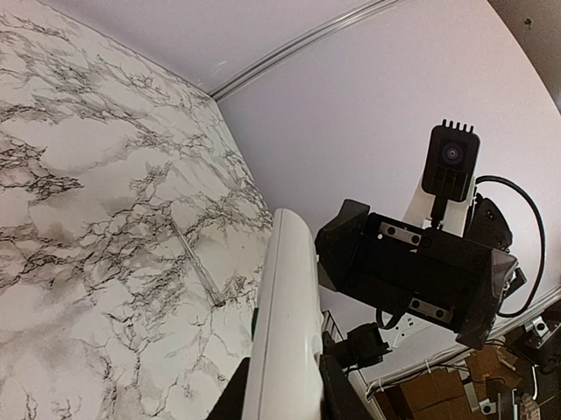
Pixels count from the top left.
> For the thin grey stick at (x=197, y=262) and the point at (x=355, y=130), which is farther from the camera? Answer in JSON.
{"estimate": "point at (x=355, y=130)"}
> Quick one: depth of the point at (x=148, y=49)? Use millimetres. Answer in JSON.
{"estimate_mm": 526}
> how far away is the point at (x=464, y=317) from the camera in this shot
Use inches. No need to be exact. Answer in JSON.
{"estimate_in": 7}
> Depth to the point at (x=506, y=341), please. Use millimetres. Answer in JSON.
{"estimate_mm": 702}
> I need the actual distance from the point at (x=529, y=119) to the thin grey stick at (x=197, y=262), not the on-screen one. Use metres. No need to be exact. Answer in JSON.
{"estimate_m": 0.93}
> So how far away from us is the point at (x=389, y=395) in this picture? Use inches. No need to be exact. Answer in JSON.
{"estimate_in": 72}
